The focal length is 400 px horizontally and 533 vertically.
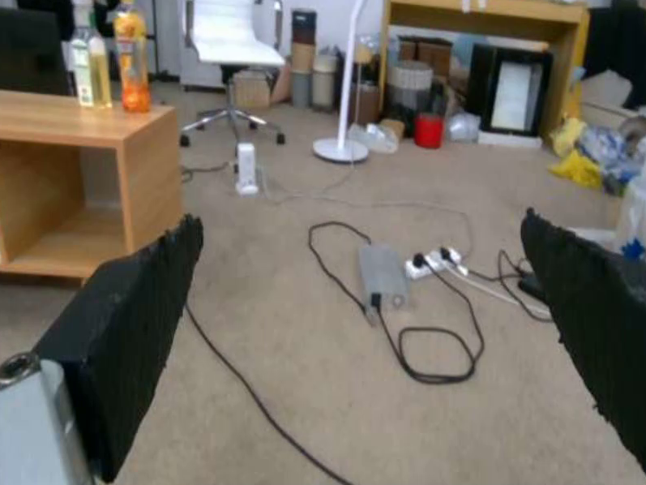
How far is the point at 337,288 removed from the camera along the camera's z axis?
46.26 inches

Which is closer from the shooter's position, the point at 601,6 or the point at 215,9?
the point at 215,9

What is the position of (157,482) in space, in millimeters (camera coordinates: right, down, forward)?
(-280, 306, 680)

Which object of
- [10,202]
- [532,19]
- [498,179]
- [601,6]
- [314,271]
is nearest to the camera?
[10,202]

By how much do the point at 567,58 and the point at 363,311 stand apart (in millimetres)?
2516

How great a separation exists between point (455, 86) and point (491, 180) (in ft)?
4.977

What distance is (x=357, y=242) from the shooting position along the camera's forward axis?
1.416m

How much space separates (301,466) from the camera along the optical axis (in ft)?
2.353

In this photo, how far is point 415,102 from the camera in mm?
2713

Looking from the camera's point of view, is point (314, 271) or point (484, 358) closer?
point (484, 358)

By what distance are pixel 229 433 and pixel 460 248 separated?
0.997 metres

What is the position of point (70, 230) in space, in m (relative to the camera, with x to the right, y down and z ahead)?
(-0.629, -0.023, 0.994)

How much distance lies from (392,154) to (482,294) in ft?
4.013

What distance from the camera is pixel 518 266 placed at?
1349 mm

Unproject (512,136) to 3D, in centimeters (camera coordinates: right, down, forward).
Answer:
(130.8, -54.8, 265.5)

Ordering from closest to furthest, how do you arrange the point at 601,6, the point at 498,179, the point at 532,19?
the point at 498,179
the point at 532,19
the point at 601,6

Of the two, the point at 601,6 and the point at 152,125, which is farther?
the point at 601,6

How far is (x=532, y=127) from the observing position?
274.2 centimetres

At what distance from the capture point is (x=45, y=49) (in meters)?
1.007

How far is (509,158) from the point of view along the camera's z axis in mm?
2404

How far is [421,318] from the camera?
1.081 meters

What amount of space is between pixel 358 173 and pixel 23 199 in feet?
4.596

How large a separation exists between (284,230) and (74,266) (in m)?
0.703
